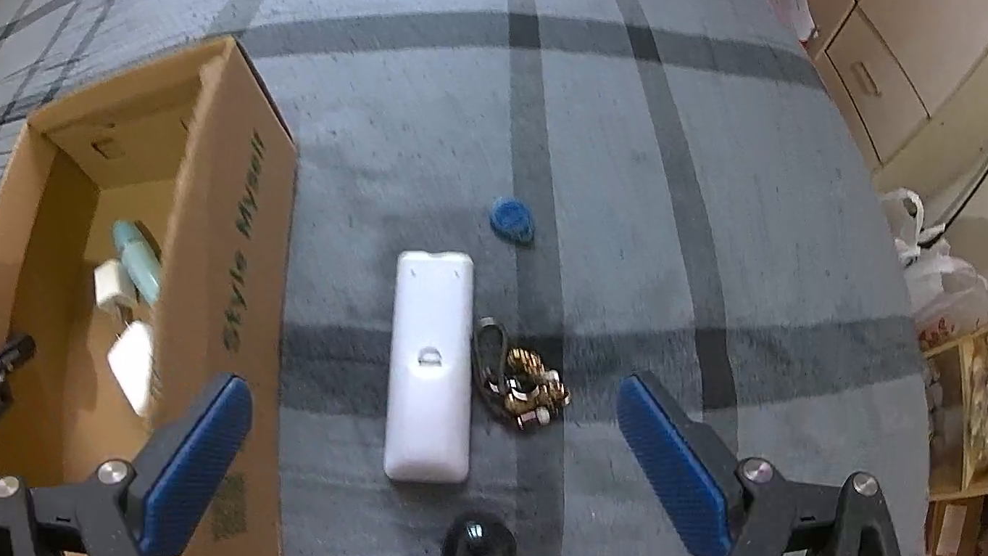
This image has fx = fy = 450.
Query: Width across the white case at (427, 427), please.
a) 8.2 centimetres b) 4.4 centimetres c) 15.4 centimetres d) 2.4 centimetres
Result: b
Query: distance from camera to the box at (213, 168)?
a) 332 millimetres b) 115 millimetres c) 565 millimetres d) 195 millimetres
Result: d
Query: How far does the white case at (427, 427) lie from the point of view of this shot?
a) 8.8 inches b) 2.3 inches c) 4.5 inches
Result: a
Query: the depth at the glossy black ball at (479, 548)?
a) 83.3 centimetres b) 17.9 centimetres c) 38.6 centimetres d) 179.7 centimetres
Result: b
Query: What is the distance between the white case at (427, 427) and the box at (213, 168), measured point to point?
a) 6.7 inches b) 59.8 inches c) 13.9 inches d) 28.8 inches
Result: a
